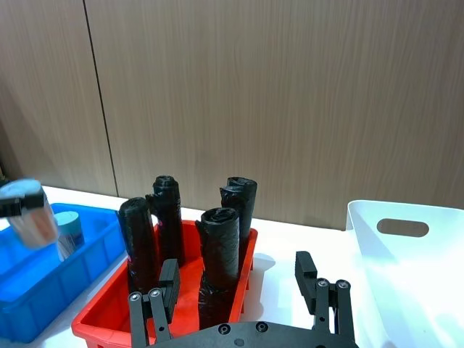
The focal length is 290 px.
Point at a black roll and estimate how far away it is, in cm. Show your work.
Location: (134, 215)
Edge pixels: (126, 247), (153, 243)
Apparent span = sqrt((153 - 126)^2 + (247 - 243)^2) = 27 px
Real span: about 3.5 cm
Depth = focal length * real span / apparent span = 290 * 3.5 / 27 = 37.6 cm
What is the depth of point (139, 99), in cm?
64.8
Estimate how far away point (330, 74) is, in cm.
51.0
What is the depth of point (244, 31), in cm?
53.0
